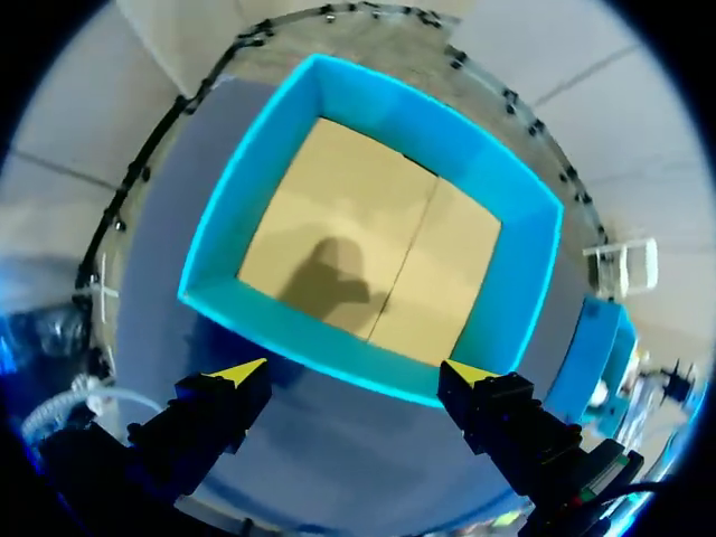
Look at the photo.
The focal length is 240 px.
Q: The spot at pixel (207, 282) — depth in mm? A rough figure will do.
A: Around 219 mm
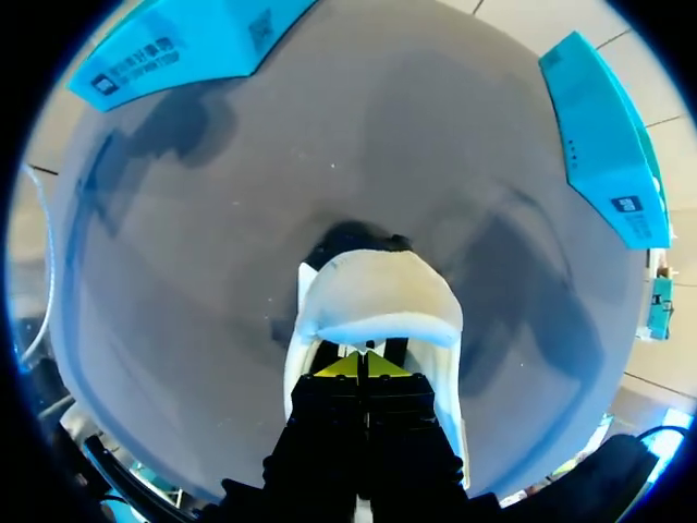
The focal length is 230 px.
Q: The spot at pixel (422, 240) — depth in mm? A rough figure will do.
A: Around 181 mm
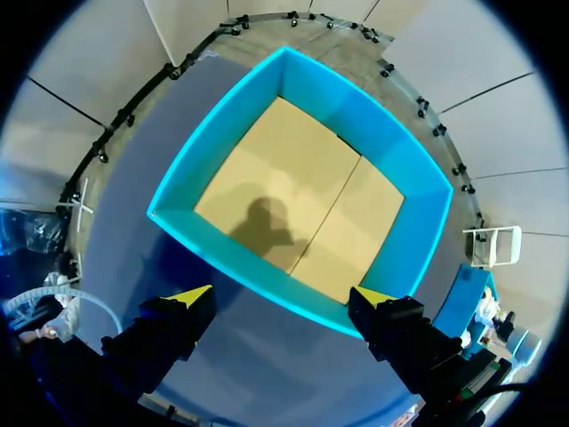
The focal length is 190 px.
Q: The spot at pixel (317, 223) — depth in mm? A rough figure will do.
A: Around 343 mm
